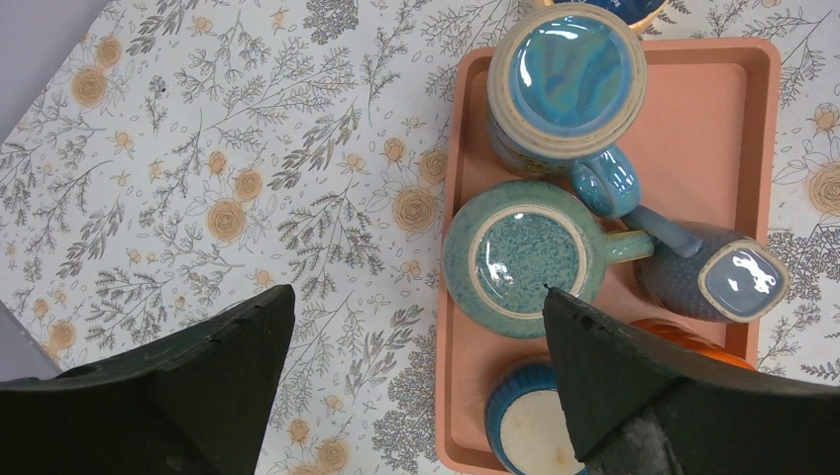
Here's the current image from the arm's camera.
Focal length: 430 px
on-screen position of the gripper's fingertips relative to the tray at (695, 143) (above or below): below
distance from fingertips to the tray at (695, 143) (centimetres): 28.7
